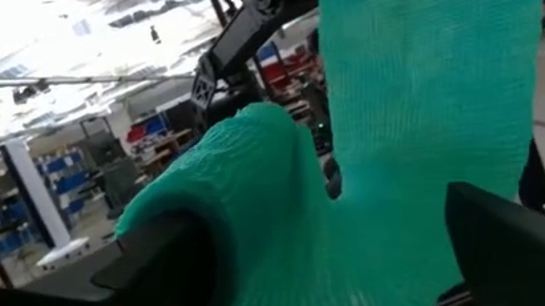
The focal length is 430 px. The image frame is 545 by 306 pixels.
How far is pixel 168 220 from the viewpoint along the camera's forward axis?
82 mm

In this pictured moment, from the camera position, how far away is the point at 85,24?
16.141 ft

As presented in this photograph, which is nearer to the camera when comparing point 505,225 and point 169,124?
point 505,225

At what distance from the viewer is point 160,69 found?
17.174 ft

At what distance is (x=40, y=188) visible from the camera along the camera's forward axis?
3482 mm

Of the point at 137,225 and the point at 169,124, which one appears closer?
the point at 137,225

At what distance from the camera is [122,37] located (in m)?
5.069

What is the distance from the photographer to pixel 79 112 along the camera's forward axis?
5.042 meters

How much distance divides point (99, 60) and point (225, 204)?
541.7 cm

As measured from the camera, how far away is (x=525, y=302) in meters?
0.076

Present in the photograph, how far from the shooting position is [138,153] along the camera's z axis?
5288 mm

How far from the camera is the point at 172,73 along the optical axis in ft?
17.336

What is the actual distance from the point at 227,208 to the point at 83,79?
539.5 centimetres

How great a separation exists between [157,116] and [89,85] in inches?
32.57

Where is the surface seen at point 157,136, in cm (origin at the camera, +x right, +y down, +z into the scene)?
(-139.3, -20.9, 533.3)

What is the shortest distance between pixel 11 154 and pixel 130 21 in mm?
2321

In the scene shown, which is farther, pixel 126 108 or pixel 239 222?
pixel 126 108

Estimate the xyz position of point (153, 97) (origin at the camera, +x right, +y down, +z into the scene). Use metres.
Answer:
(-1.436, -0.675, 5.283)

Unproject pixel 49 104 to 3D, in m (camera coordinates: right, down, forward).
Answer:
(-2.496, -0.552, 4.943)

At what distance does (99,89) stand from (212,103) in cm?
497.5

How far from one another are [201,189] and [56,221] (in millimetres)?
3860
